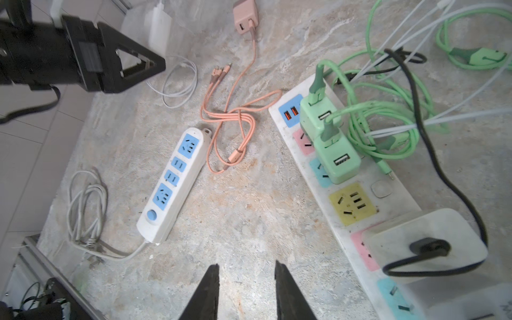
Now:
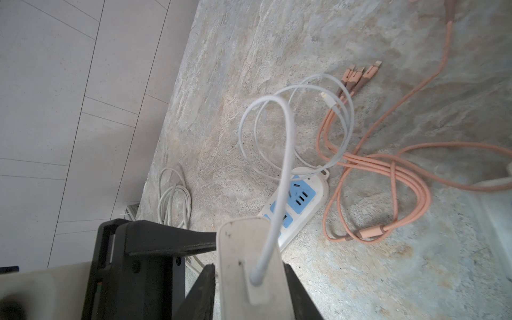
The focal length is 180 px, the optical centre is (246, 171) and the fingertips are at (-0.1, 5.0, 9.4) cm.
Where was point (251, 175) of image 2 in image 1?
[161, 153]
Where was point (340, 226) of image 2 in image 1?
[220, 163]
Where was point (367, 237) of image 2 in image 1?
[231, 159]
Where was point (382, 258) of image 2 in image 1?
[244, 173]
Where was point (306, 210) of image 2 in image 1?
[194, 153]
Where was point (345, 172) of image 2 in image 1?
[220, 128]
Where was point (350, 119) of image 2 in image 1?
[219, 96]
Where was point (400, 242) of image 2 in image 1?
[251, 158]
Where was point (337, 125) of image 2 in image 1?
[213, 102]
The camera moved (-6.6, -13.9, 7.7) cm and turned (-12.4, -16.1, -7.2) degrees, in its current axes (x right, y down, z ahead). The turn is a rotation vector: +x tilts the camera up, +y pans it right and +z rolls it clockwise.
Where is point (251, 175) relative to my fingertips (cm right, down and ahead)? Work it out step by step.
Same point in image 1: (161, 153)
Lens distortion: small
Without the rotation = (161, 153) rotated by (12.4, 16.1, 7.2) degrees = (219, 108)
Parallax in y = 108 - 175 = -67 px
Pixels from centre = 108 - 171 = -63 px
Depth = (focal length * move down - pixels from centre * move ahead) / parallax = (180 * (-13.9) - (-63) * 7.7) / (-67) = (-2502 - (-485.1)) / (-67) = -2016.9 / (-67) = 30.1 cm
Right of the camera = (x - centre x) * depth / focal length = (251 - 246) * 30.1 / 180 = 0.8 cm
Down from the camera = (y - centre y) * depth / focal length = (175 - 171) * 30.1 / 180 = 0.7 cm
From the fingertips = (right, down, depth) - fingertips = (0.8, 0.7, 30.1) - (-0.1, 5.0, 9.4) = (0.9, -4.3, 20.7) cm
Between the fingers? no
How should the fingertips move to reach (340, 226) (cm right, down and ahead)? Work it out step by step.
Same point in image 1: (220, 163)
Lens distortion: small
Without the rotation = (220, 163) rotated by (12.4, 16.1, 7.2) degrees = (275, 123)
Parallax in y = 123 - 226 = -103 px
Pixels from centre = 123 - 171 = -48 px
Depth = (focal length * move down - pixels from centre * move ahead) / parallax = (180 * (-13.9) - (-48) * 7.7) / (-103) = (-2502 - (-369.6)) / (-103) = -2132.4 / (-103) = 20.7 cm
Right of the camera ~ 10.9 cm
Down from the camera ~ 5.9 cm
From the fingertips = (right, down, depth) - fingertips = (10.9, 5.9, 20.7) - (-0.1, 5.0, 9.4) = (11.0, 0.9, 11.3) cm
Between the fingers? no
